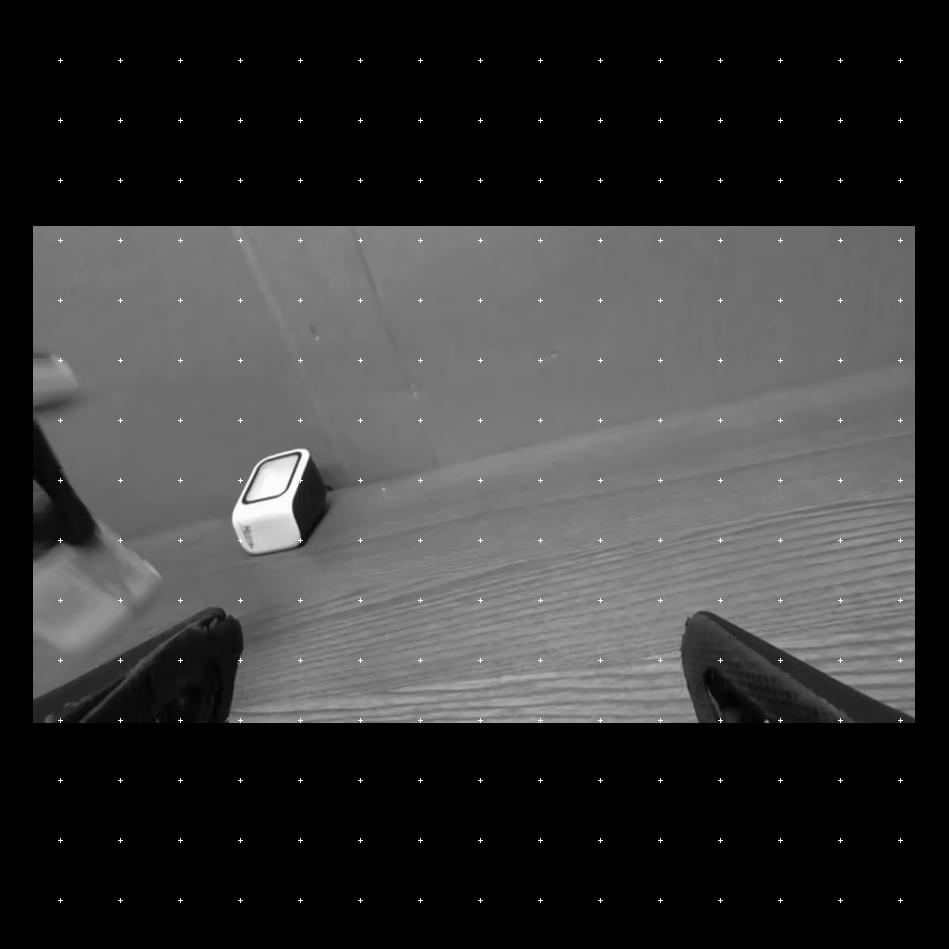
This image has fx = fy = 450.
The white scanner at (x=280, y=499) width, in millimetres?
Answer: 127
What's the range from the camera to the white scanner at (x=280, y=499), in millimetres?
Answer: 552
